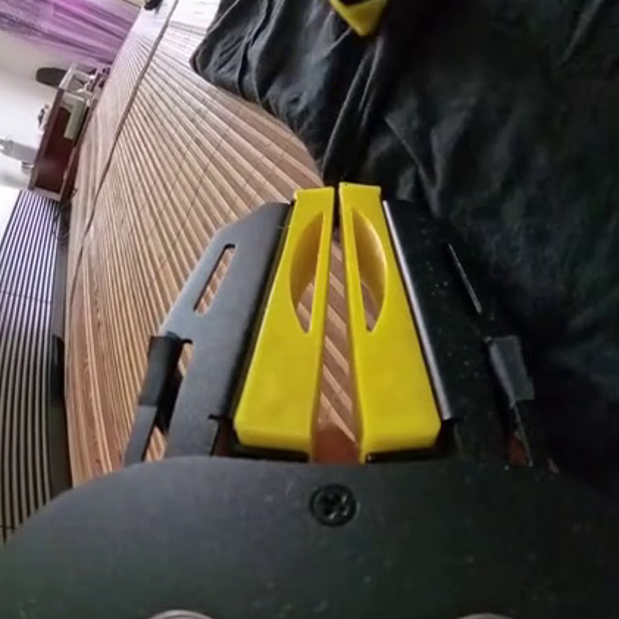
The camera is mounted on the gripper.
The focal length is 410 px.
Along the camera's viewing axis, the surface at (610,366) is 0.125 metres out.
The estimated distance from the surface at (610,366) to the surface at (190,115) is 0.528 metres.
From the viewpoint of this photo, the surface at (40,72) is 3.890 metres away.
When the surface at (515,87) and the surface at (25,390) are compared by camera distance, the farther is the surface at (25,390).
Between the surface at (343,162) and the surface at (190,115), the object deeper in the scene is the surface at (190,115).
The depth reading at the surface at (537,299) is 0.150 metres.
